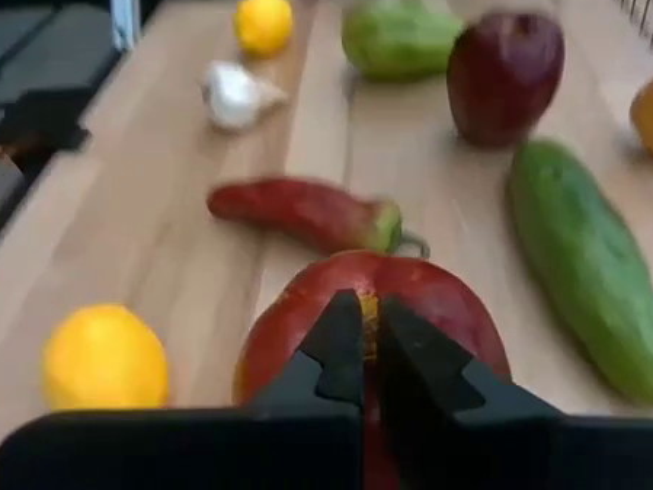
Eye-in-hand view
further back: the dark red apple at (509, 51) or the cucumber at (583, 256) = The dark red apple
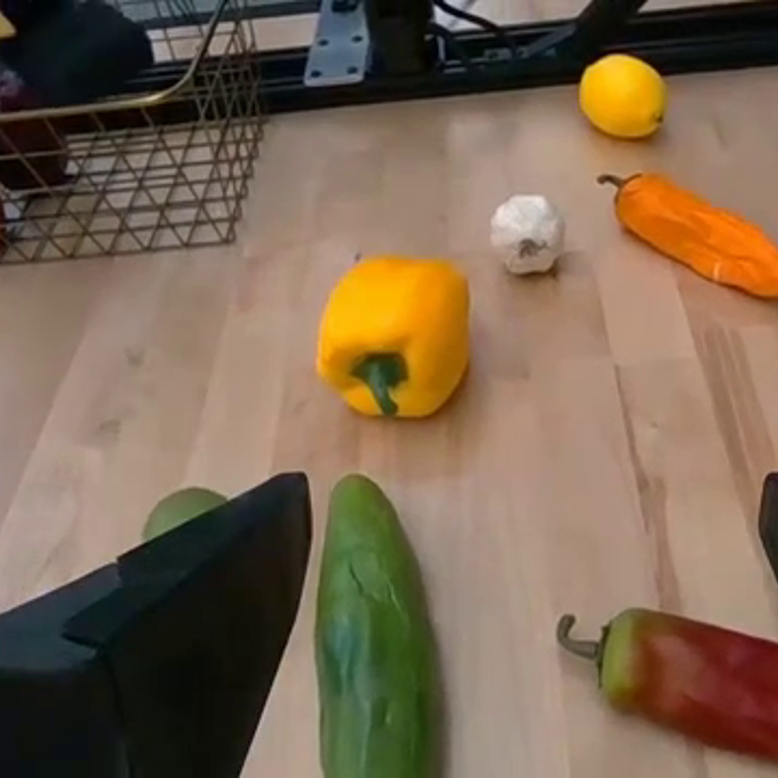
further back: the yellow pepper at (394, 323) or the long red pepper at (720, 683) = The yellow pepper
